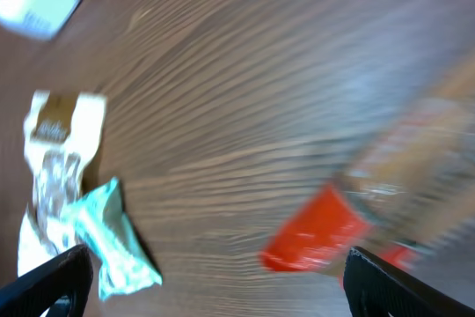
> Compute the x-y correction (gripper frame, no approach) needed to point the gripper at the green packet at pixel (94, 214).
left: 13.3 cm, down: 11.2 cm
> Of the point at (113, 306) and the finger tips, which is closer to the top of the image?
the finger tips
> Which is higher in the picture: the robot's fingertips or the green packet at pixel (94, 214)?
the green packet at pixel (94, 214)
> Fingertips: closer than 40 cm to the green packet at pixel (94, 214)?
yes
